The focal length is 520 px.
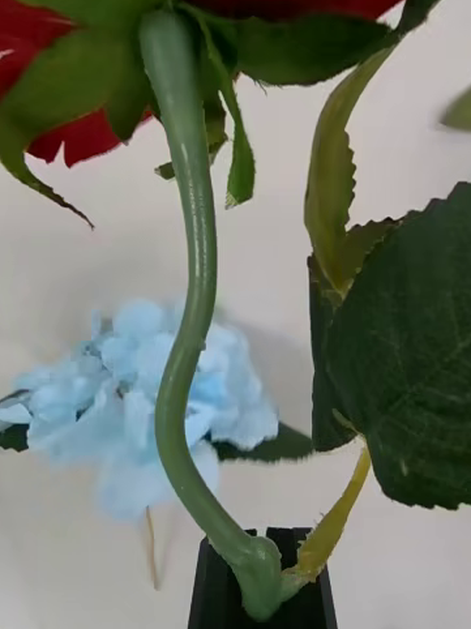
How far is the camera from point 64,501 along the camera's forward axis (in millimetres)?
445

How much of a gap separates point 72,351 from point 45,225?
0.10m

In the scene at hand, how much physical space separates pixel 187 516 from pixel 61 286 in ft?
0.70

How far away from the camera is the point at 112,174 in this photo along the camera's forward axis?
0.34m

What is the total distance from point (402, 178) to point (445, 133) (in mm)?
35

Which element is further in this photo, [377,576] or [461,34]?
[377,576]

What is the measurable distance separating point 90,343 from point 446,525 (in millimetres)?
303

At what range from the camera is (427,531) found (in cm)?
39.8

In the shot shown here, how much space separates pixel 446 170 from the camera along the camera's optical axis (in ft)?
1.00

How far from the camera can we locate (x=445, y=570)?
1.343ft

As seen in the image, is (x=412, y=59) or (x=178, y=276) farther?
(x=178, y=276)

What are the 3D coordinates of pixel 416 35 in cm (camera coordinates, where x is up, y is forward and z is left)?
(15.9, 28.0, -10.3)

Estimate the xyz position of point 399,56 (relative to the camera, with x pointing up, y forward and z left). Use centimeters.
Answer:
(15.0, 28.6, -9.5)

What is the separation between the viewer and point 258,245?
339mm

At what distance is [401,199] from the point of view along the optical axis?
0.31 m

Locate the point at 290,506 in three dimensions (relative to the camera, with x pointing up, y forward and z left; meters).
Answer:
(-0.152, 0.410, -0.043)

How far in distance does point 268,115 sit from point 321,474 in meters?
0.26

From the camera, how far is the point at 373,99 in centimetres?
29.7

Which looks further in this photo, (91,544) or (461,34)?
(91,544)

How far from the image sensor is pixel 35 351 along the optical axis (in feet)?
1.30

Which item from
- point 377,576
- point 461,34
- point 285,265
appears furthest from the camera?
point 377,576

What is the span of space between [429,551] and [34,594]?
0.36 m

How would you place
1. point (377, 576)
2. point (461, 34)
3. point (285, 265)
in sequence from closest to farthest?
point (461, 34) → point (285, 265) → point (377, 576)
